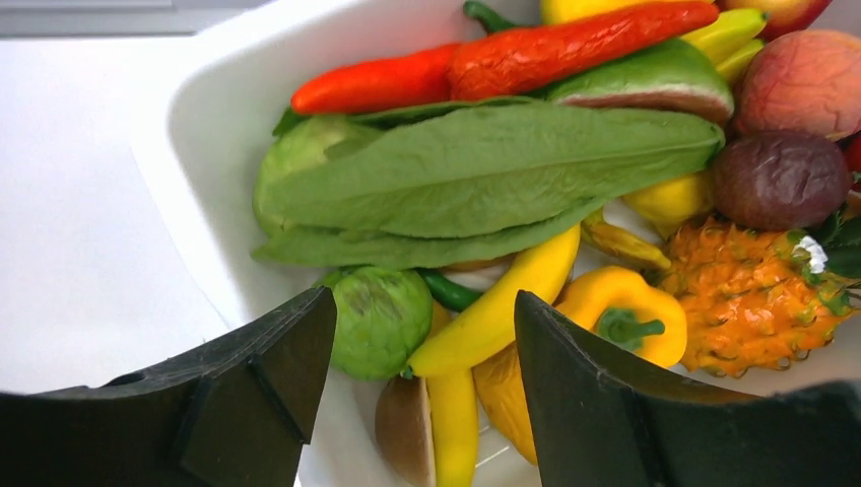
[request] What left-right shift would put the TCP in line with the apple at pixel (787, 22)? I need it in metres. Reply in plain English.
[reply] 0.211 meters right to line up with the apple at pixel (787, 22).
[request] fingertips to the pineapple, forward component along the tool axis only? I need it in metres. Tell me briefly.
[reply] Approximately 0.057 meters.
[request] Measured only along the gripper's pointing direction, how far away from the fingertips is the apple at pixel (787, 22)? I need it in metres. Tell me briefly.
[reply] Approximately 0.188 meters.
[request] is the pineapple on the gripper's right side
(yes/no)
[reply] Yes.
